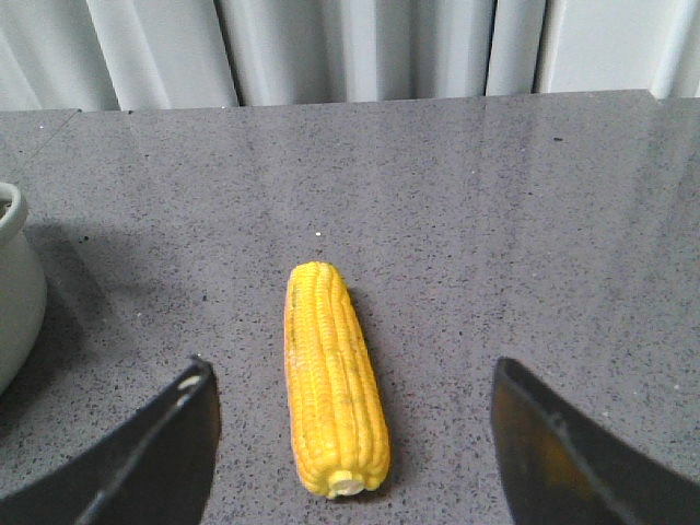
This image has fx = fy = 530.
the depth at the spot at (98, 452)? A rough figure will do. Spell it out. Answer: eight centimetres
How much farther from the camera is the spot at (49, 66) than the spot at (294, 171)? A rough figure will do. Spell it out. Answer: eleven centimetres
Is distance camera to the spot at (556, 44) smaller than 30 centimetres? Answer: no
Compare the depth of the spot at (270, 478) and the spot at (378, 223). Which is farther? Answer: the spot at (378, 223)
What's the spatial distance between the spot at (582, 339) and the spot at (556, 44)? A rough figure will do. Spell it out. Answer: thirty-eight centimetres
